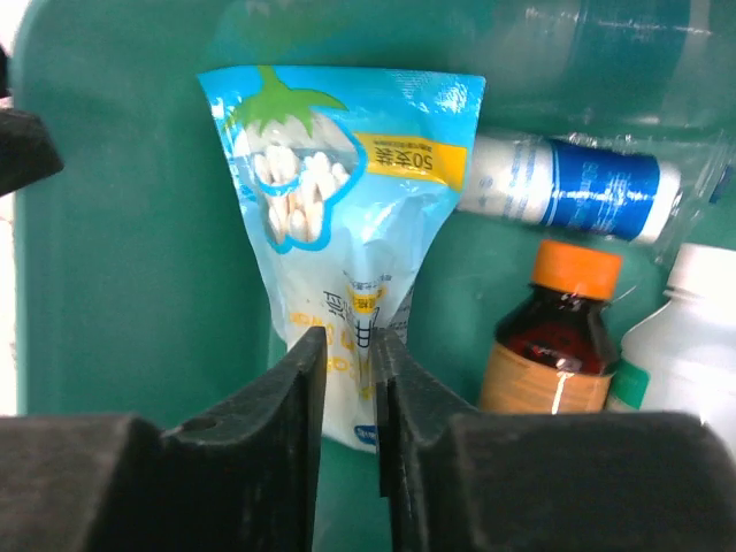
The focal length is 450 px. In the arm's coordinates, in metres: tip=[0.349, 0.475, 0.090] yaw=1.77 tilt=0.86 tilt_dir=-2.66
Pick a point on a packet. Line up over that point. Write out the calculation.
Packet: pixel (349, 160)
Spot straight below the gripper: (350, 333)
Error right in the image ≈ 0.003 m
Error up in the image ≈ 0.055 m
Image right, in the arm's axes = (cos(yaw), sin(yaw)) = (cos(1.77), sin(1.77)) = (-0.198, 0.980)
Image up, in the arm's axes = (-sin(yaw), cos(yaw)) = (-0.980, -0.198)
Move = error right × image right + error up × image up = 0.003 × (-0.198, 0.980) + 0.055 × (-0.980, -0.198) = (-0.054, -0.008) m
Target = tip + move = (0.349, 0.475) + (-0.054, -0.008) = (0.295, 0.467) m
Distance to move = √((-0.054)² + (-0.008)²) = 0.055 m
Lined up before the move (within 0.02 m)? 0.055 ≥ 0.02, so no
